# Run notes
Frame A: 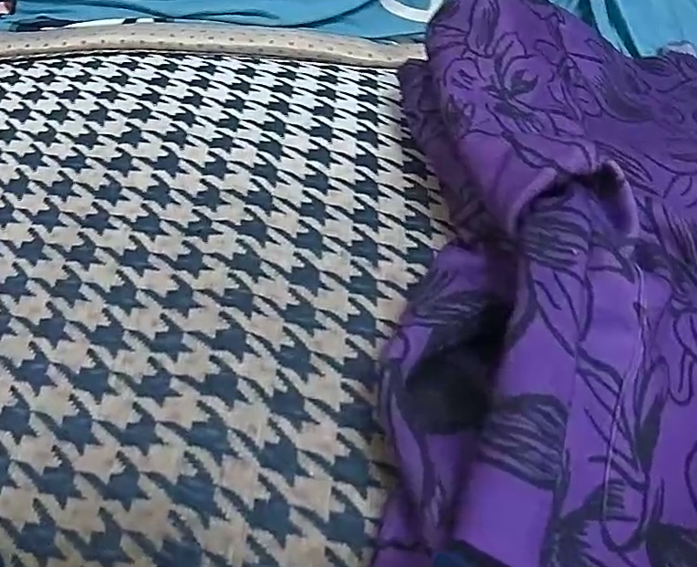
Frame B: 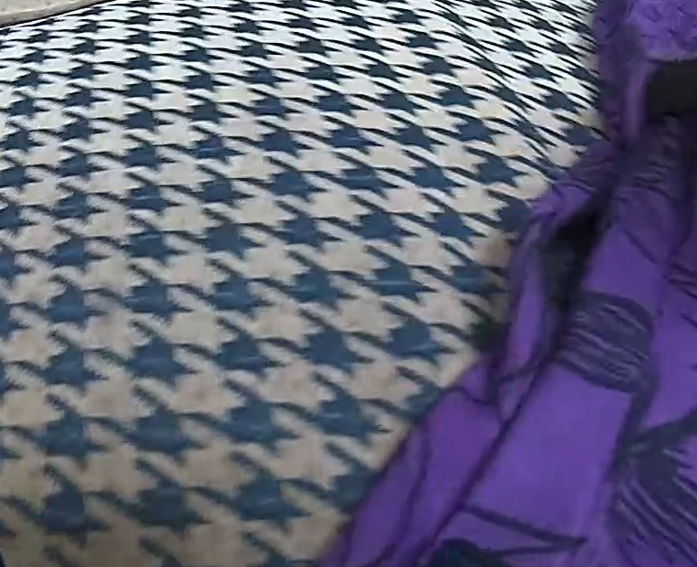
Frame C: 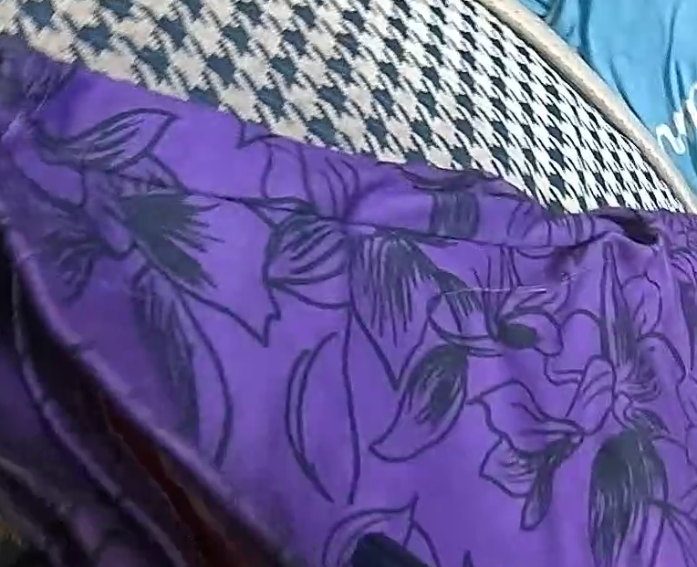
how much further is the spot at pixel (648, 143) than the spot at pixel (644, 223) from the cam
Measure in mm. ~200 millimetres
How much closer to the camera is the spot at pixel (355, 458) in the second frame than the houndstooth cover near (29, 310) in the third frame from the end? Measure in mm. 82 millimetres
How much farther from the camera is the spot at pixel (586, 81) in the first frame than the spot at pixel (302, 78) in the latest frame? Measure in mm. 60 millimetres
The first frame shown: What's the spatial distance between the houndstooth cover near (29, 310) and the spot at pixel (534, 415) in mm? ~194 millimetres
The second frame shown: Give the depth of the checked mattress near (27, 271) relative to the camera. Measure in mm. ~200 millimetres
